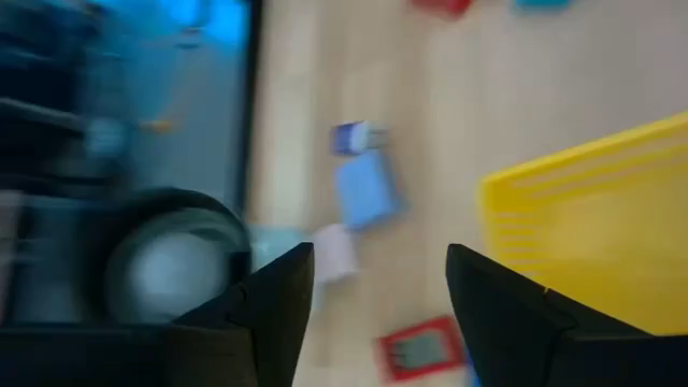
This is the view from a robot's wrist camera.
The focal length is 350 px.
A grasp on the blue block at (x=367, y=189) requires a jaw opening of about 0.05 m.
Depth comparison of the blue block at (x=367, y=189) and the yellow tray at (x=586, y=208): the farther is the blue block.
